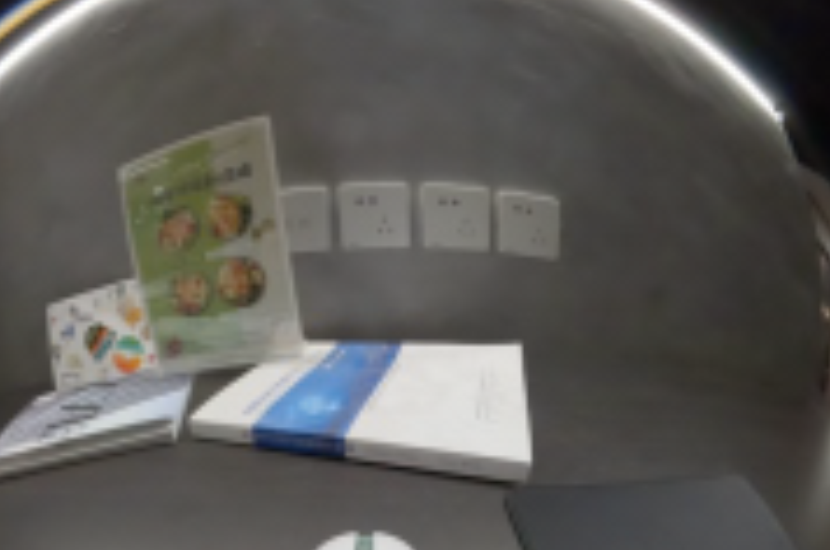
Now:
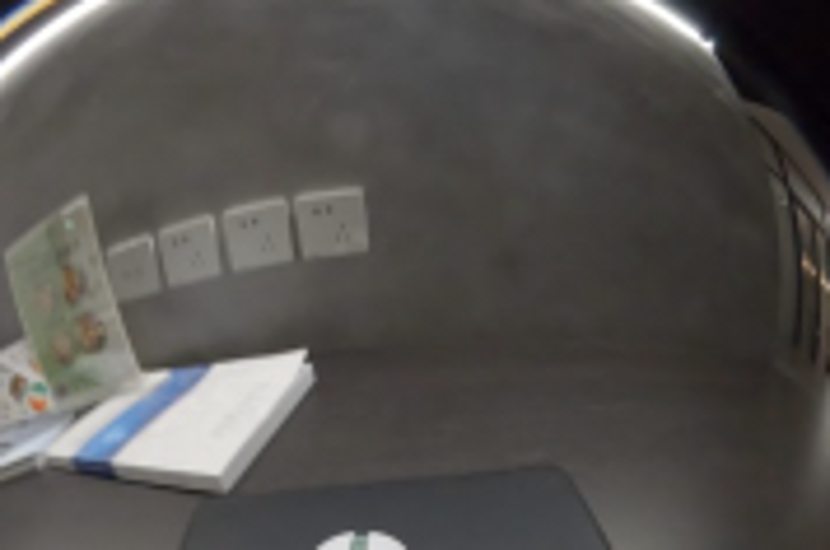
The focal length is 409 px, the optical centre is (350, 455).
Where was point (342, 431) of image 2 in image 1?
[583, 429]
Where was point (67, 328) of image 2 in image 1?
[205, 271]
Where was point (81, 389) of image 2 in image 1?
[209, 349]
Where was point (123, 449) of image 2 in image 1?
[350, 422]
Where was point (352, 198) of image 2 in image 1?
[550, 205]
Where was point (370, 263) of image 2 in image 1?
[555, 270]
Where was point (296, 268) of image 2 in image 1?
[487, 258]
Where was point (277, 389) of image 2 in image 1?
[512, 378]
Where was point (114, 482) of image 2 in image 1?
[330, 461]
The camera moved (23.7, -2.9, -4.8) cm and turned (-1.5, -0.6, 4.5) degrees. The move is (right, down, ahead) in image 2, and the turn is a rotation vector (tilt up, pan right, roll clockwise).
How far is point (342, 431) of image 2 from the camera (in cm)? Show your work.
Match in image 1: (583, 429)
Lens distortion: too large to triangulate
Depth ≈ 39.8 cm
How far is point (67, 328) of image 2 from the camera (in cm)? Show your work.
Match in image 1: (205, 271)
Lens distortion: too large to triangulate
Depth ≈ 47.9 cm
